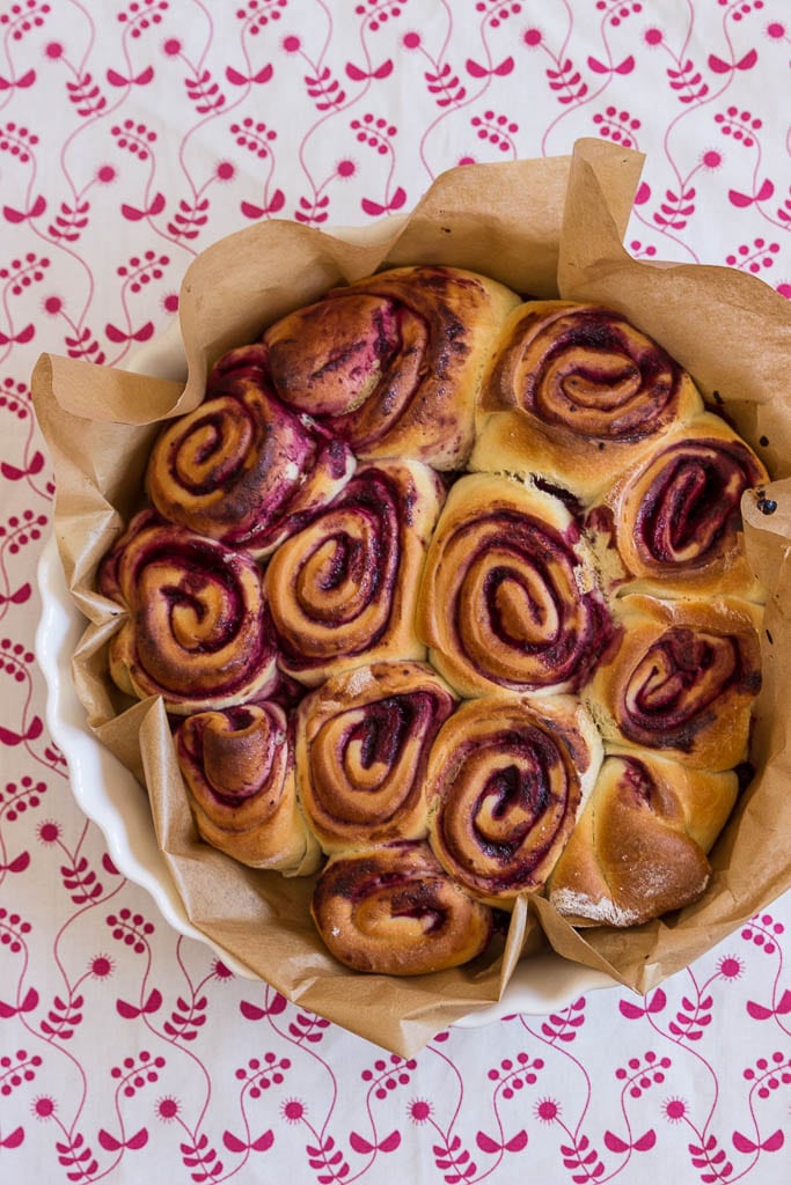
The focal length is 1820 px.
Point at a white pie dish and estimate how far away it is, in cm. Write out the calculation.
Location: (131, 802)
Edges: (41, 618), (477, 1025)
Apparent span = sqrt((477 - 41)^2 + (1025 - 618)^2) = 596 px
Actual span: about 22.0 cm
Distance = focal length * actual span / apparent span = 1820 * 22.0 / 596 = 67.2 cm
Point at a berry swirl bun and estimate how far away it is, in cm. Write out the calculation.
Location: (394, 361)
Edges: (278, 388), (517, 302)
Apparent span = sqrt((517 - 278)^2 + (388 - 302)^2) = 254 px
Actual span: about 9.3 cm
Distance = focal length * actual span / apparent span = 1820 * 9.3 / 254 = 66.6 cm
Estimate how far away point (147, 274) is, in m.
0.750
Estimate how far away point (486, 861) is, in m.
0.647
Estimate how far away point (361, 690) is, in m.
0.655
